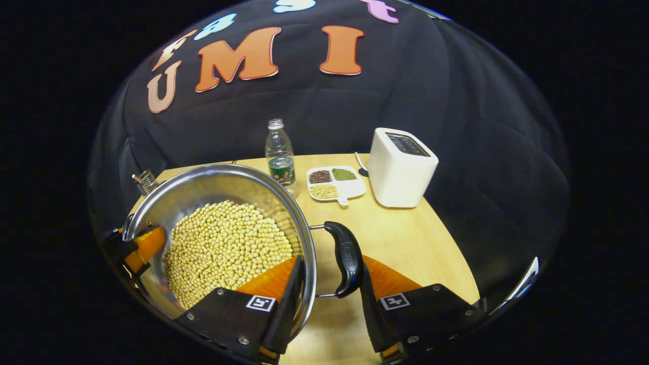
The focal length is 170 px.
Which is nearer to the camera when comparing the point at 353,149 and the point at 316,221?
the point at 316,221

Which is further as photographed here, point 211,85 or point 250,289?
point 211,85

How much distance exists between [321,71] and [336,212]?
1.751ft

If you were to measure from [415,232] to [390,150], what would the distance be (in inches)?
8.50

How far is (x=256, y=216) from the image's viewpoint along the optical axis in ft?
0.64

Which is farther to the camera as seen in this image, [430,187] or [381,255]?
[430,187]

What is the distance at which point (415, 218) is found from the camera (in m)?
0.35

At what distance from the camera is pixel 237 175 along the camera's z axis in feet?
0.59

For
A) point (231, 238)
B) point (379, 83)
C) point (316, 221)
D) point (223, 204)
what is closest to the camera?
point (231, 238)

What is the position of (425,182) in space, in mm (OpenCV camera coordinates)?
(228, -10, 321)

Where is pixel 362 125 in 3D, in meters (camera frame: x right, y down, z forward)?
(0.155, -0.284, 0.616)

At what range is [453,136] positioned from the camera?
1.826ft

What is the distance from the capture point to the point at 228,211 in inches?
7.54

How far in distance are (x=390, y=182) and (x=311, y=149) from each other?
41.9 centimetres

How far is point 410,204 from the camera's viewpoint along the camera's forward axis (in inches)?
14.32

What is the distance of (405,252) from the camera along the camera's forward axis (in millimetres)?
273

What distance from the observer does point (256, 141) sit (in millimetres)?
601

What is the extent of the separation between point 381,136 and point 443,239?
0.33m

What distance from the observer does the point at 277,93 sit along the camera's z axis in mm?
477

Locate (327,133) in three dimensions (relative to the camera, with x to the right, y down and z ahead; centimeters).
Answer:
(1.0, -24.1, 62.6)

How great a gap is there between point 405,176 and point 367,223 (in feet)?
0.47

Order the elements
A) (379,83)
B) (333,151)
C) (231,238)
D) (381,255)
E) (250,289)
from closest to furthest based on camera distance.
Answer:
(250,289) → (231,238) → (381,255) → (379,83) → (333,151)

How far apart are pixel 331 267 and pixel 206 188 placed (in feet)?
0.83
